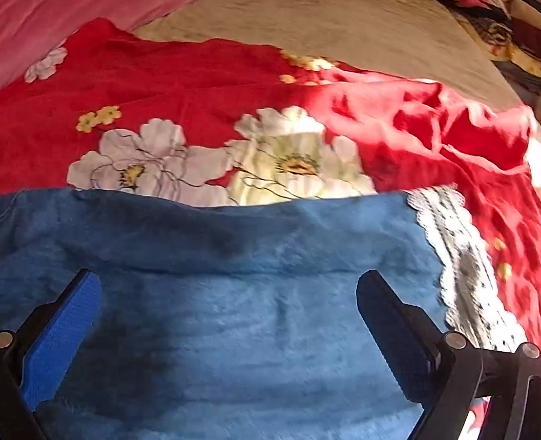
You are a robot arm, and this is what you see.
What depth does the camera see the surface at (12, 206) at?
Approximately 19.7 centimetres.
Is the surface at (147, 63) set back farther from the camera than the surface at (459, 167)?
Yes.
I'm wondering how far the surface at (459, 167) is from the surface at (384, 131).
Approximately 9.9 centimetres.
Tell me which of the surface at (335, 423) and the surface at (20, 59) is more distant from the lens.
The surface at (20, 59).
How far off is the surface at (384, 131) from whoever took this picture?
Approximately 33.4 centimetres.
